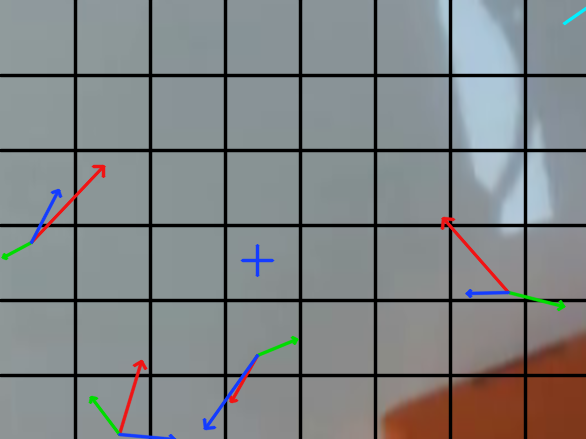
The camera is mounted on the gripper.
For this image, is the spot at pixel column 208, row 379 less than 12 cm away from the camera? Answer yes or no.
No.
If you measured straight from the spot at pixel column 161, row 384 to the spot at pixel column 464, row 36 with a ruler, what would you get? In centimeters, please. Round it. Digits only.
7
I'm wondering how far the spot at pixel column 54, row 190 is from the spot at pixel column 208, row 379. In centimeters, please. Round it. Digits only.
4
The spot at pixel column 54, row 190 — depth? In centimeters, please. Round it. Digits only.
19
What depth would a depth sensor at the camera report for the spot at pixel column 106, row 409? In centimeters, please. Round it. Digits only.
20
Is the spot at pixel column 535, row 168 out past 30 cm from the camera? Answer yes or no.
No.
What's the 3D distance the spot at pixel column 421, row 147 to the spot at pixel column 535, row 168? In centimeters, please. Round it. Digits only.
2
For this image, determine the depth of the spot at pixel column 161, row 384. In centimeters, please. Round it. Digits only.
20
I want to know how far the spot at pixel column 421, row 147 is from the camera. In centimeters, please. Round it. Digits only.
20
